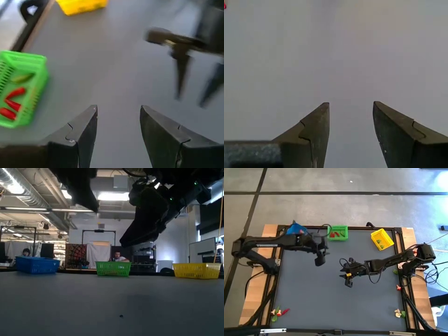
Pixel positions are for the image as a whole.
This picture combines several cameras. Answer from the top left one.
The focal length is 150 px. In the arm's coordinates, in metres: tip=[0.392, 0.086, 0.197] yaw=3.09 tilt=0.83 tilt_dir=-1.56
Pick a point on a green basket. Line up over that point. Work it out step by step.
Green basket: at (4, 88)
Where the gripper would land: (118, 144)
Gap right in the picture ~ -0.264 m
Gap up in the picture ~ 0.122 m
Picture right, in the arm's axes = (cos(yaw), sin(yaw)) = (cos(3.09), sin(3.09)) = (-0.999, 0.052)
Picture up, in the arm's axes = (-sin(yaw), cos(yaw)) = (-0.052, -0.999)
Move = gap right * picture right + gap up * picture up = -0.264 * (-0.999, 0.052) + 0.122 * (-0.052, -0.999) = (0.257, -0.136) m
Goal = tip + move = (0.392, 0.086) + (0.257, -0.136) = (0.649, -0.050) m
Distance to move = sqrt(0.257**2 + (-0.136)**2) = 0.291 m
Lined up to begin with (within 0.02 m)? 0.291 >= 0.02, so no
